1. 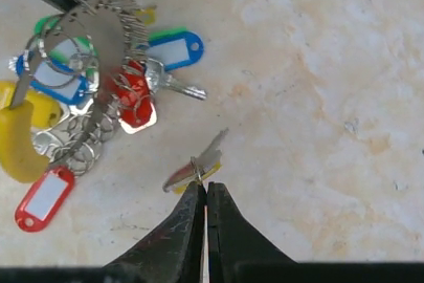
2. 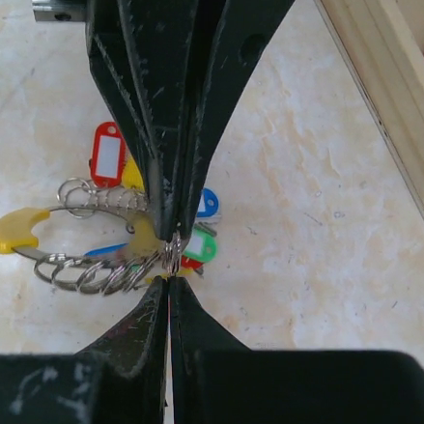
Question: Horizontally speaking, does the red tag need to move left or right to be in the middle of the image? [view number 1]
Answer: Right

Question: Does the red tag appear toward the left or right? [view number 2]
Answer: Left

